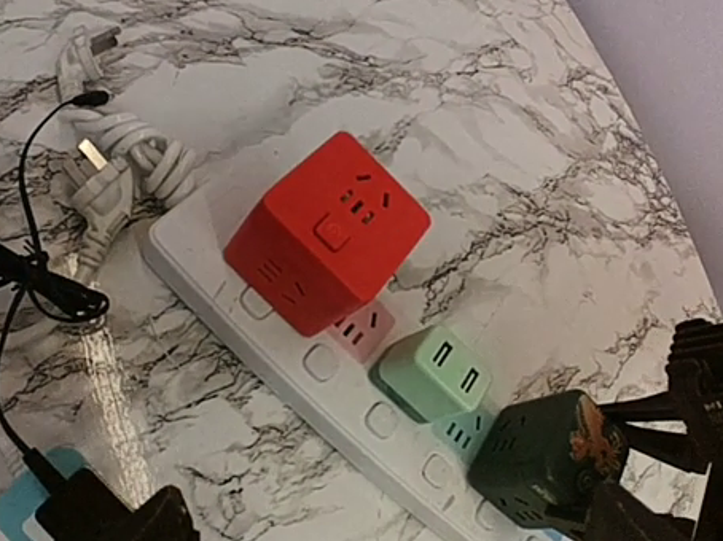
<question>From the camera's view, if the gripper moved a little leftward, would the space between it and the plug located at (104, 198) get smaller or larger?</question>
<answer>Smaller.</answer>
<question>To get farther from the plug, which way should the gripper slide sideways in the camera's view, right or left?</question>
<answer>Right.</answer>
